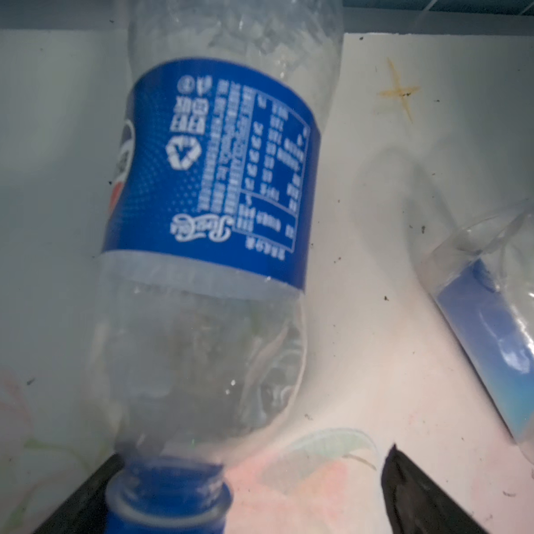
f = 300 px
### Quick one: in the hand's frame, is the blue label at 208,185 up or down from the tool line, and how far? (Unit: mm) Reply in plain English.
The up/down move of the end effector in its own frame that lines it up with the blue label at 208,185 is 77mm up.

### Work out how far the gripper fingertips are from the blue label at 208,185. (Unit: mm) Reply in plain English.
The separation between the fingertips and the blue label at 208,185 measures 78mm.

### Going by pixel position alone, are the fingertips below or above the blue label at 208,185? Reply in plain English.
The fingertips appear below the blue label at 208,185 in the picture.

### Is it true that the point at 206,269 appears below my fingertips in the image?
No.

